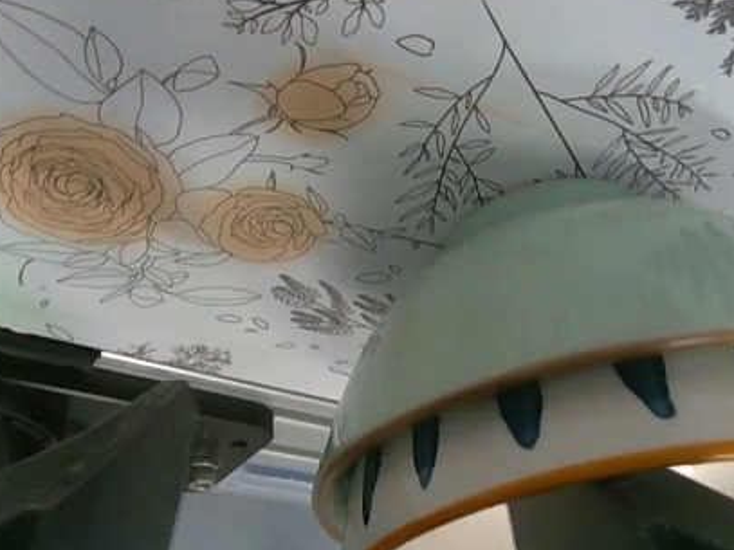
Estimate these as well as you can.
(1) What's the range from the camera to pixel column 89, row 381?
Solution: 21.7 centimetres
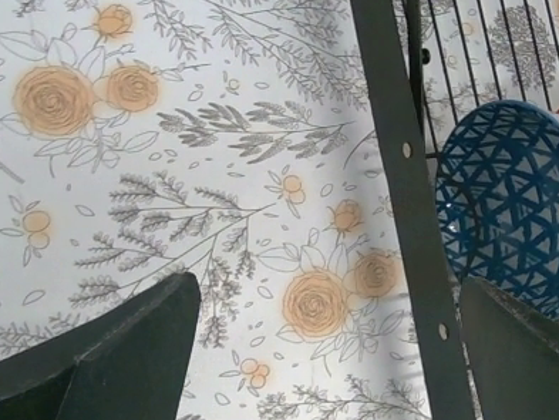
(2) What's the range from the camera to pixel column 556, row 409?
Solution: 8.3 centimetres
